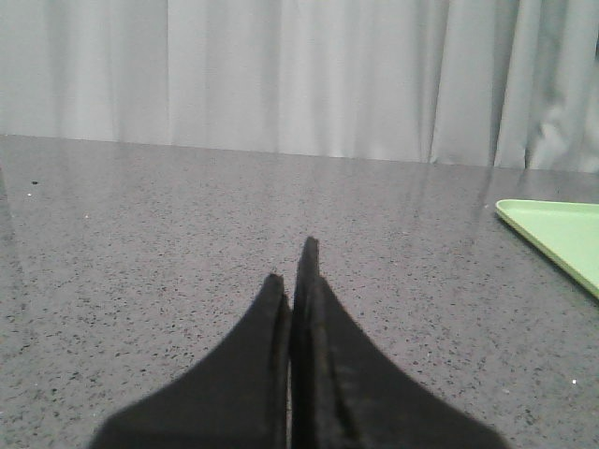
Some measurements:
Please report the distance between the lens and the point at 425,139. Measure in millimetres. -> Looks like 783 mm.
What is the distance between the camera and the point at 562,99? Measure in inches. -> It's about 29.9 in away.
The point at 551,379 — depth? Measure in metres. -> 0.266 m, roughly.
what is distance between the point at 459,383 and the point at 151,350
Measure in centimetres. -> About 17.6 cm.
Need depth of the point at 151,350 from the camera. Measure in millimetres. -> The point at 151,350 sits about 267 mm away.
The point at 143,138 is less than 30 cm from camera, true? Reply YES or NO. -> NO.
